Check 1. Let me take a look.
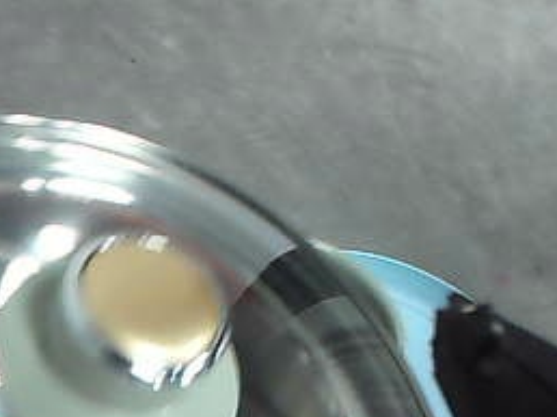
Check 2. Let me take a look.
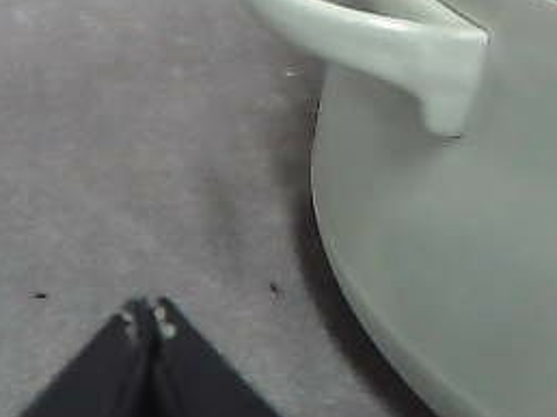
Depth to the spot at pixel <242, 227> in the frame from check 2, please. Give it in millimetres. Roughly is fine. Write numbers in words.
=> three hundred forty millimetres
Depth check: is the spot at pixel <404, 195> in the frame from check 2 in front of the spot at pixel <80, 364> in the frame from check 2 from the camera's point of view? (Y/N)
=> N
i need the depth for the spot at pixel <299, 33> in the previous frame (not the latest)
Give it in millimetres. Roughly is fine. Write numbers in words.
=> seven hundred fifty-six millimetres
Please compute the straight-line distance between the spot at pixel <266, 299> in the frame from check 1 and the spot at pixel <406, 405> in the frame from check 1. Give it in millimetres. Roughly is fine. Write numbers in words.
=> sixty-two millimetres
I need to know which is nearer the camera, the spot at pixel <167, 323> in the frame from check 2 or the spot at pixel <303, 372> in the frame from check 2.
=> the spot at pixel <167, 323> in the frame from check 2
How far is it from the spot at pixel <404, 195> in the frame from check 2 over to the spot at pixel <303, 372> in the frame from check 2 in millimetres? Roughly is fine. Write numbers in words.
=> eighty millimetres
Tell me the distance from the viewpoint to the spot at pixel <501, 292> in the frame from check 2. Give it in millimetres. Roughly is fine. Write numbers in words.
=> two hundred twenty-two millimetres
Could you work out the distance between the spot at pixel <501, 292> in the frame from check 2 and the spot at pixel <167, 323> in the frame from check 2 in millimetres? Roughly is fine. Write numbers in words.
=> one hundred seventeen millimetres
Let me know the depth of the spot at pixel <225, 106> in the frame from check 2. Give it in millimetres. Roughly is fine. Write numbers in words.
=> three hundred ninety-eight millimetres
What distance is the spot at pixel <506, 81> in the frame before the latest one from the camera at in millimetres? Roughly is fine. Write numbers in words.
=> eight hundred thirty-three millimetres
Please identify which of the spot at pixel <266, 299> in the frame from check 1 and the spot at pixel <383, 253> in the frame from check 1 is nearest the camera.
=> the spot at pixel <266, 299> in the frame from check 1
